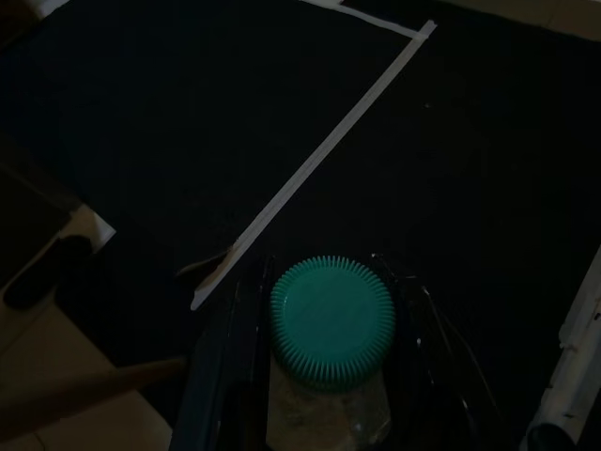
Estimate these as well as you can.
<question>how far is it the spot at (207, 148) to the ribbed teal lid seen at (332, 319)
In cm, please. Round it. Write numbers in words.</question>
<answer>one hundred five centimetres</answer>
<question>Taking the ribbed teal lid seen at (332, 319) as the reference, how far behind it is the spot at (575, 372) in depth? In cm, please. Round it. Write numbers in words.</question>
<answer>sixty-one centimetres</answer>
<question>Not the pixel distance, the real one: how far is the spot at (326, 271) from the spot at (575, 372)? In cm, please. Round it. Write numbers in words.</question>
<answer>eighty-one centimetres</answer>
<question>So how far away from us is the spot at (313, 149) in this picture? In cm, please. Round it. Write numbers in words.</question>
<answer>one hundred centimetres</answer>
<question>Which has the larger distance to the camera, the spot at (207, 148) or the spot at (326, 271)?</question>
<answer>the spot at (207, 148)</answer>
